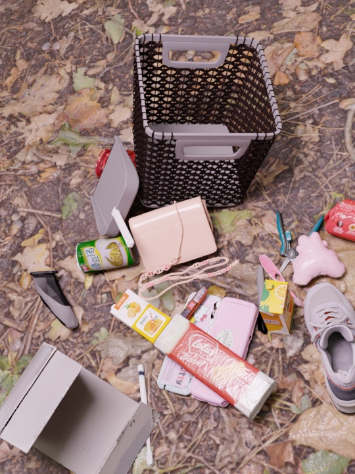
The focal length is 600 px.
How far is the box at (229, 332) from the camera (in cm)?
112.4
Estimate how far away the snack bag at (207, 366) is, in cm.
106.5
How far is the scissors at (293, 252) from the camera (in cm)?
118.1
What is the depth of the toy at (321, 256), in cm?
113.4
